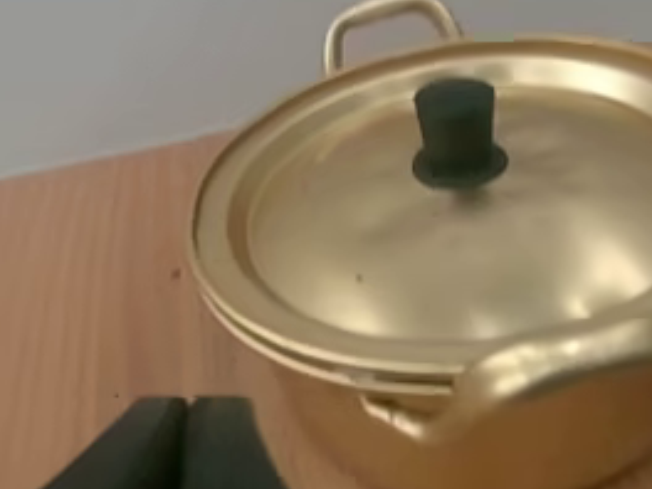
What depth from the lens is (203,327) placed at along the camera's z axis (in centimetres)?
36.2

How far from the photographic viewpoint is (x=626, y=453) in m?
0.26

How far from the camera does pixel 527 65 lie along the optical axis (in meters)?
0.33

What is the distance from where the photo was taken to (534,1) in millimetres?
472

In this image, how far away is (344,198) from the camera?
28.2cm

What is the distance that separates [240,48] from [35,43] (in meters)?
0.10

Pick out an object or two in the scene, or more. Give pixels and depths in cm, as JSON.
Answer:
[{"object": "pot", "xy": [547, 435], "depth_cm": 24.0}, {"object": "small black knob", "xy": [458, 132], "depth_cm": 26.4}]

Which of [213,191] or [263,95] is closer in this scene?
[213,191]

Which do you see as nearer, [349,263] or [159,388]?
[349,263]

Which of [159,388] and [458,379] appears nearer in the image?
[458,379]

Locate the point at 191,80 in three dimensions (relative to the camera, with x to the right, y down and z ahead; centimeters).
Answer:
(-6.7, -8.2, 47.4)

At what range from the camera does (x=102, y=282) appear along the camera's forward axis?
39.6 cm

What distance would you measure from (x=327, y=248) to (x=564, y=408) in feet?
0.25

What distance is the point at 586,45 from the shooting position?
32.8cm

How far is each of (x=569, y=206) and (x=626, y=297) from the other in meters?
0.03

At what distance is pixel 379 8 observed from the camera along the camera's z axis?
35.6 centimetres

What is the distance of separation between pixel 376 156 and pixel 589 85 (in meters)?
0.08

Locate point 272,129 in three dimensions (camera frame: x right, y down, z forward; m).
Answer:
(-0.018, -0.039, 0.327)
